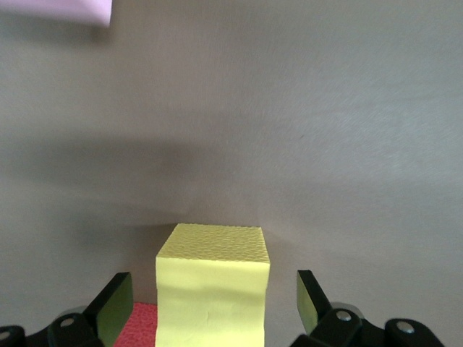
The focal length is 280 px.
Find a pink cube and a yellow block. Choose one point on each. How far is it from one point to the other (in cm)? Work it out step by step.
Pink cube: pixel (85, 11), depth ≈ 18.6 cm
Yellow block: pixel (213, 267), depth ≈ 14.1 cm
Difference across the image ≈ 18.1 cm
Depth difference = 18.6 - 14.1 = 4.5 cm
Straight-line distance = √(difference across the image² + depth difference²) = √(18.1² + 4.5²) = 18.7 cm
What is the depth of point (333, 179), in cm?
19.9
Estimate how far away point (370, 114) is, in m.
0.19
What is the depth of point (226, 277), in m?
0.14
